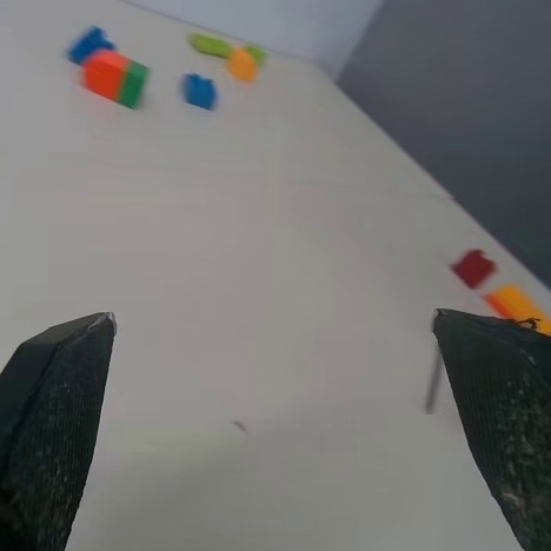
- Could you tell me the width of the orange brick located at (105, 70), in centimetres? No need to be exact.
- 3 cm
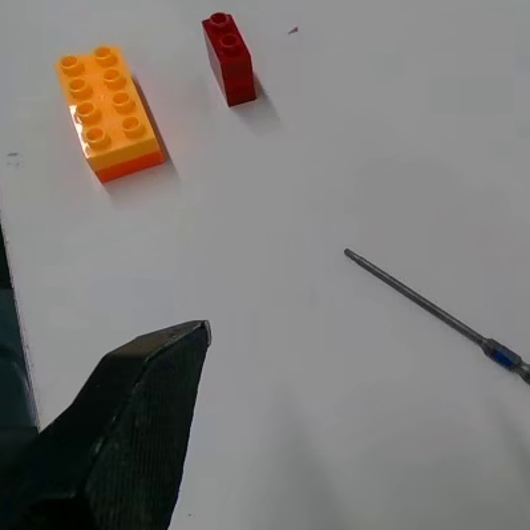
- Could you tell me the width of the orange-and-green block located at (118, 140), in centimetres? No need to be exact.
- 3 cm
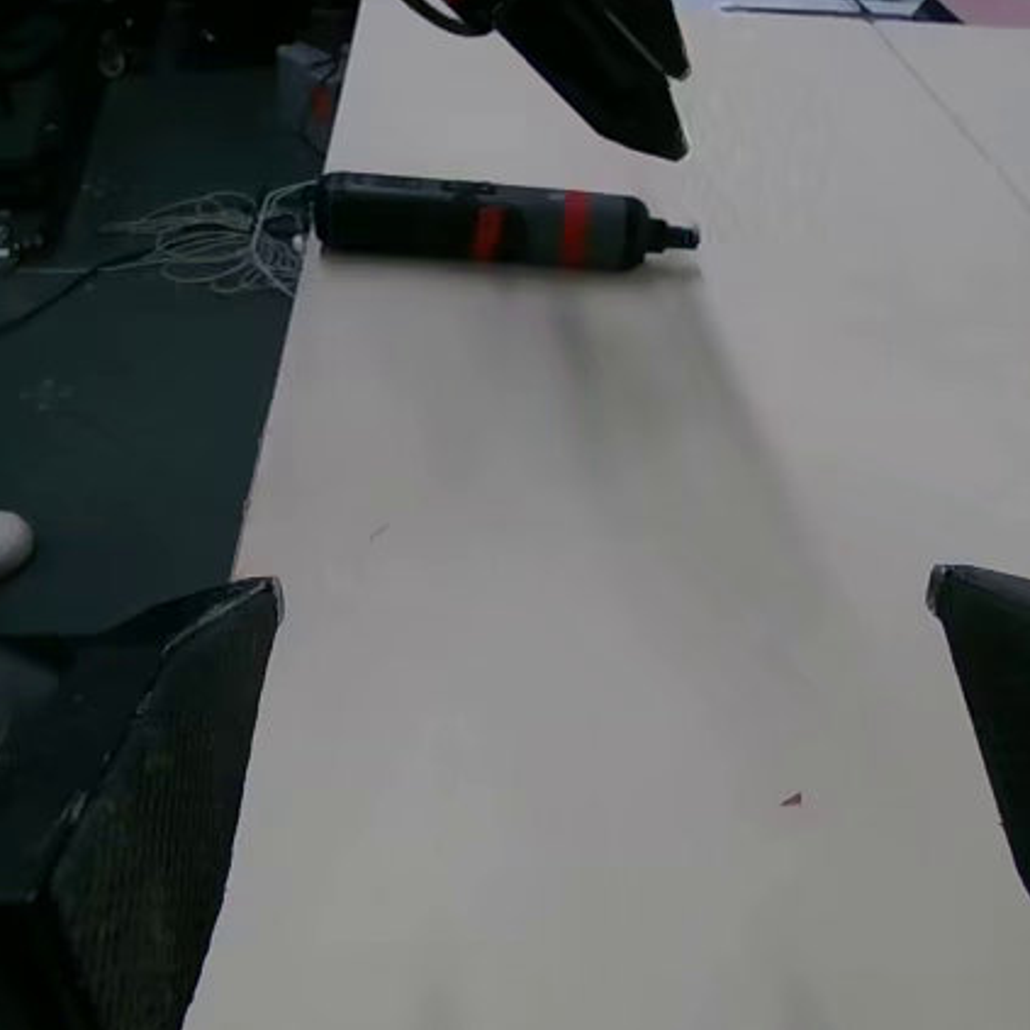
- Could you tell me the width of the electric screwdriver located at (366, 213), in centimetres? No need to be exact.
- 3 cm
